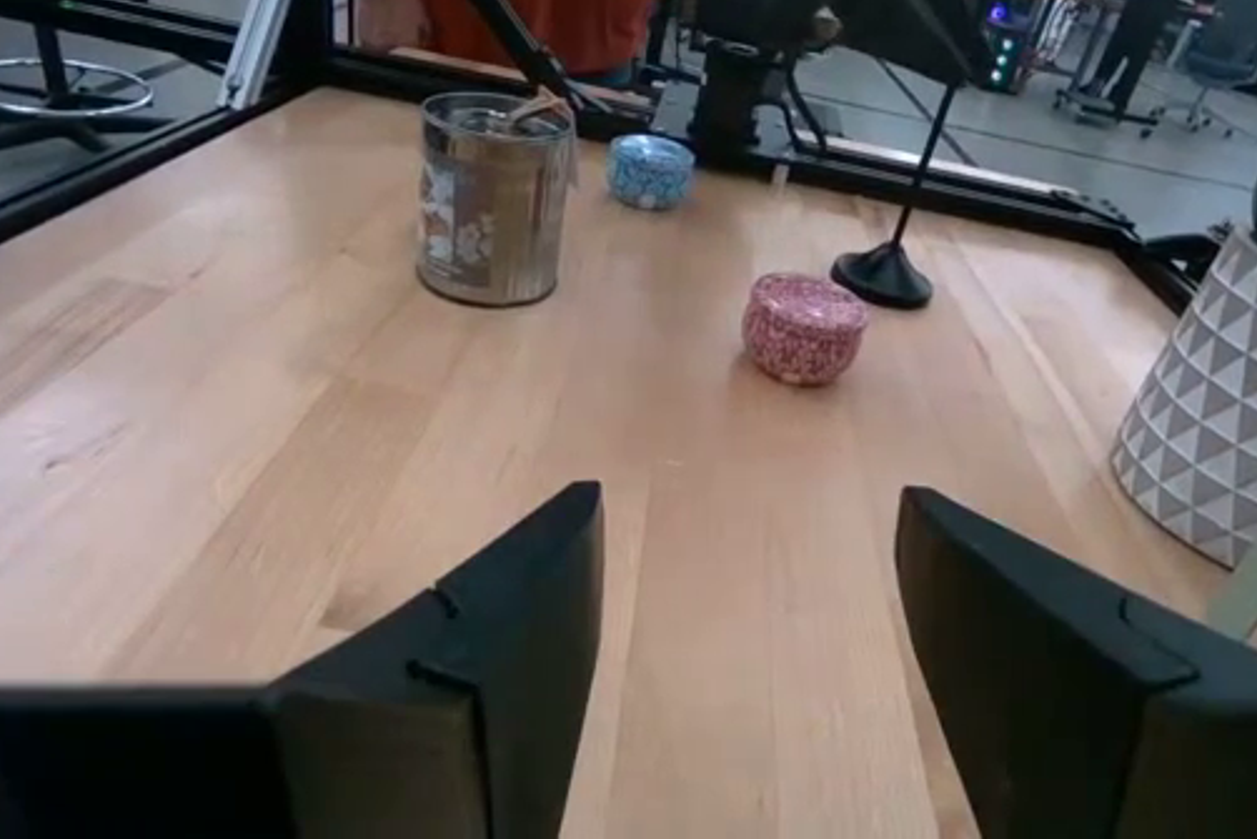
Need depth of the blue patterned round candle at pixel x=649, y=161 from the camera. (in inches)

About 22.4 inches.

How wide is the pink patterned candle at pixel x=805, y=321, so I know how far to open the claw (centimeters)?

I'd estimate 5.9 centimeters.

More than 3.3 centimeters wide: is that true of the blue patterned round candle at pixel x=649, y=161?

Yes

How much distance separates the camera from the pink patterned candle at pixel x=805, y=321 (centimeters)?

40.2 centimeters.

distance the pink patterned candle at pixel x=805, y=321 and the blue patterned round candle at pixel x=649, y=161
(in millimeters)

Straight line: 225 millimeters.

